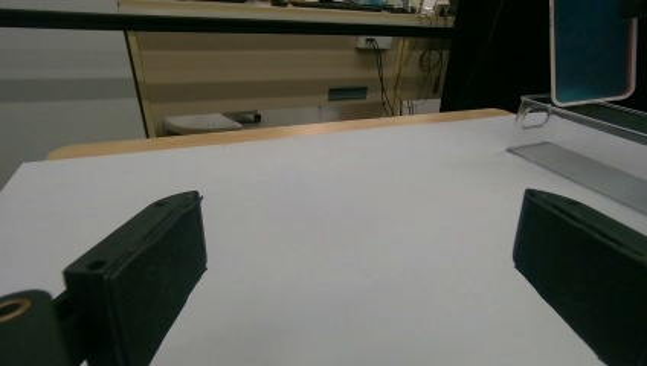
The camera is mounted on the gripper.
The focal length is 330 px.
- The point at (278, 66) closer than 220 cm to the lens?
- yes
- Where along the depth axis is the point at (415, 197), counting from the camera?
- 32.6 cm
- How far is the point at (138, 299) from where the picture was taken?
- 6.3 cm
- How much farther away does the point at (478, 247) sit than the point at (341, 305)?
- 5.7 cm
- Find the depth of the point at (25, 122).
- 111.9 cm
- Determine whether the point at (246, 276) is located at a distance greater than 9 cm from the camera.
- yes
